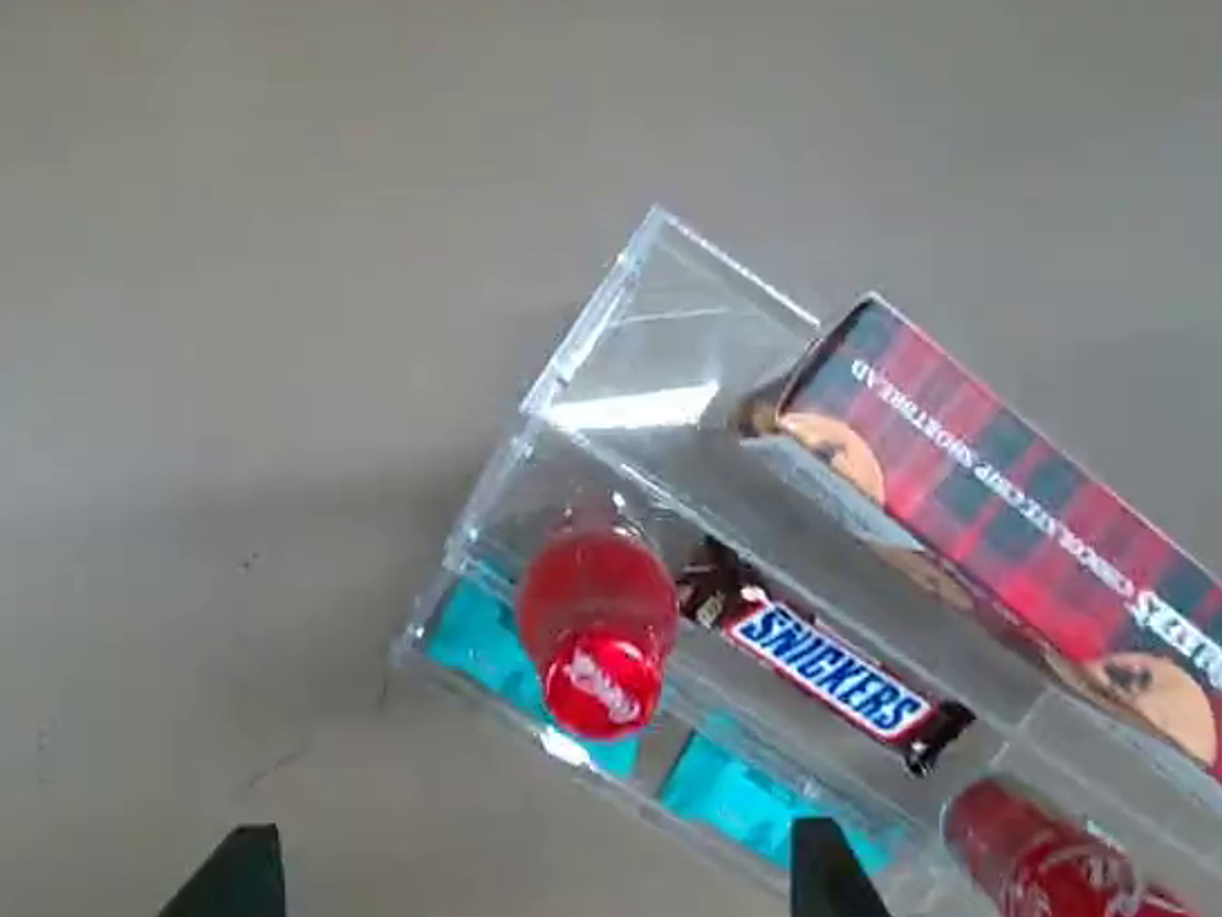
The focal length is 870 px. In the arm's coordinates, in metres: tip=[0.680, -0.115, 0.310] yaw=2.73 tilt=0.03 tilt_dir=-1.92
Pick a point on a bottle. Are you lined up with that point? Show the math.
Bottle: pixel (1070, 893)
Spot straight below the gripper: (579, 577)
Gap right in the image ≈ 0.174 m
Gap up in the image ≈ -0.088 m
Image right, in the arm's axes = (cos(yaw), sin(yaw)) = (cos(2.73), sin(2.73)) = (-0.916, 0.400)
Image up, in the arm's axes = (-sin(yaw), cos(yaw)) = (-0.400, -0.916)
Move = gap right · image right + gap up · image up = 0.174 · (-0.916, 0.400) + (-0.088) · (-0.400, -0.916) = (-0.124, 0.150) m
New position = tip + move = (0.680, -0.115) + (-0.124, 0.150) = (0.556, 0.035) m
Length of the move = √((-0.124)² + 0.150²) = 0.195 m
Lined up (within 0.02 m)? 0.195 ≥ 0.02, so no
